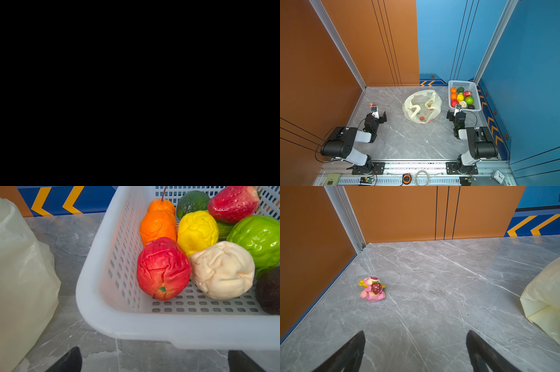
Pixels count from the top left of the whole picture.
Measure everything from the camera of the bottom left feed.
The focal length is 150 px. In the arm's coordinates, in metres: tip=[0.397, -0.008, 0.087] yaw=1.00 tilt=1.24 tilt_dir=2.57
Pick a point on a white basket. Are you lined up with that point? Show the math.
White basket: at (199, 331)
Going straight down, the gripper lands at: (153, 354)
Gap right in the picture ≈ 0.025 m
Gap up in the picture ≈ 0.002 m
Picture right, in the arm's axes = (cos(yaw), sin(yaw)) = (cos(1.00), sin(1.00)) = (0.540, 0.841)
Picture up, in the arm's axes = (-sin(yaw), cos(yaw)) = (-0.841, 0.540)
Move = gap right × picture right + gap up × picture up = 0.025 × (0.540, 0.841) + 0.002 × (-0.841, 0.540) = (0.012, 0.022) m
New position = tip + move = (0.397, -0.008) + (0.012, 0.022) = (0.409, 0.014) m
Length of the move = √(0.012² + 0.022²) = 0.025 m
Lined up (within 0.02 m)? 0.025 ≥ 0.02, so no
